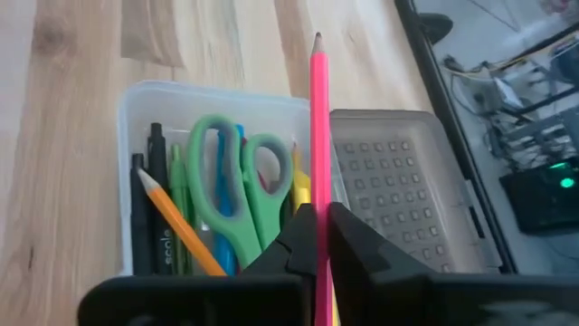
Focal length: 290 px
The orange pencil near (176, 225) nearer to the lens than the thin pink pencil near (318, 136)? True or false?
False.
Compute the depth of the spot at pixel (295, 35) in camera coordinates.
Approx. 29.3 centimetres.
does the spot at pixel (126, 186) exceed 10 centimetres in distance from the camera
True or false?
True.
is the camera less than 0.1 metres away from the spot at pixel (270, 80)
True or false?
False.
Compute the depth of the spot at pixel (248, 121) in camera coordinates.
Approx. 20.5 centimetres.
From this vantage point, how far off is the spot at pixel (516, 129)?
Approx. 268.3 centimetres.
